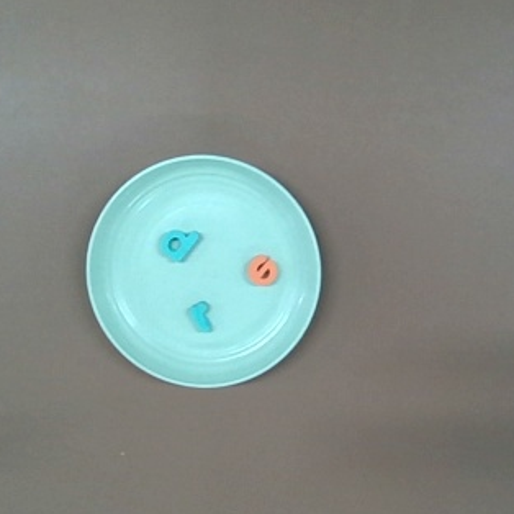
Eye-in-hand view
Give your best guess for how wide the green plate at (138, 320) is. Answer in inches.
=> 7.9 inches.
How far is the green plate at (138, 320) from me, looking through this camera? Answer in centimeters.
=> 55.9 centimeters.
